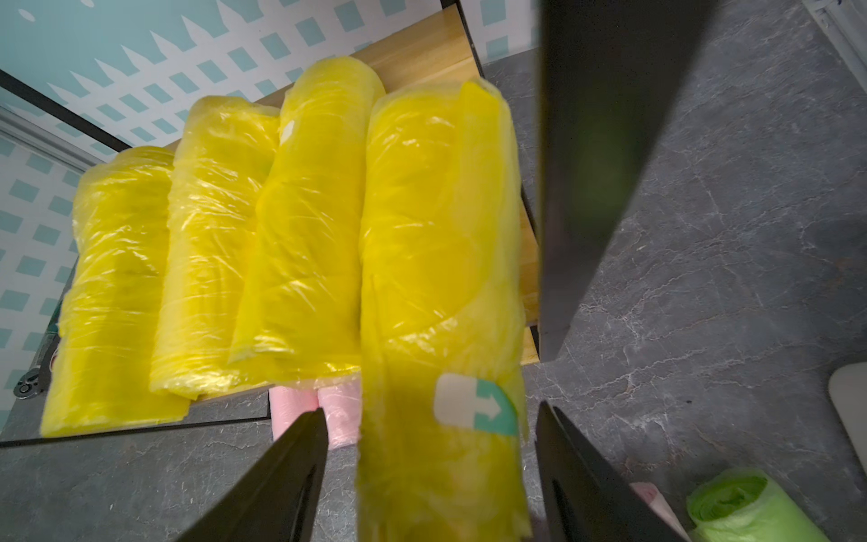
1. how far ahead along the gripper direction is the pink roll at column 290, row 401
12.8 cm.
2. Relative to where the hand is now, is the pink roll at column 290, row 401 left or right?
Left.
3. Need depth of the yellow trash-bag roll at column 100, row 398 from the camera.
12.6 cm.
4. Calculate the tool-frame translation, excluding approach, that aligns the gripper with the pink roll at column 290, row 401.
12.4 cm to the left and 13.8 cm down.
